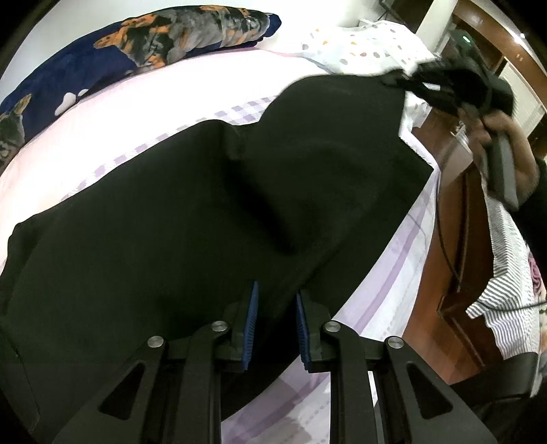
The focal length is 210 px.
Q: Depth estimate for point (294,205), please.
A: 143 millimetres
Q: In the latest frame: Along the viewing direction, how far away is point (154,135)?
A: 189 millimetres
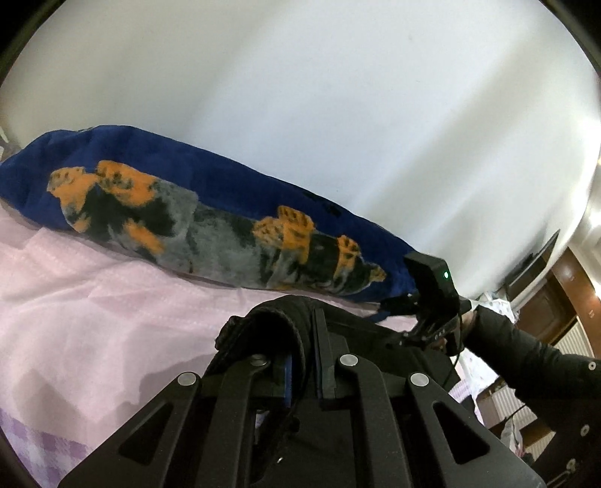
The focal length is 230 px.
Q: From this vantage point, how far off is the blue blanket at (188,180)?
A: 189 millimetres
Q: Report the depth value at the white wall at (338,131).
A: 327 millimetres
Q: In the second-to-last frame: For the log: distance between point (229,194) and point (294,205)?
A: 53 millimetres
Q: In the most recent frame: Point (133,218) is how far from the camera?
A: 162 millimetres
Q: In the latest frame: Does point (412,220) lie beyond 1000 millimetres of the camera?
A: no
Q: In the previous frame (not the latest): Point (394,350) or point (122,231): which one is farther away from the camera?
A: point (122,231)
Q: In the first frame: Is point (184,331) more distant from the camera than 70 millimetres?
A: yes
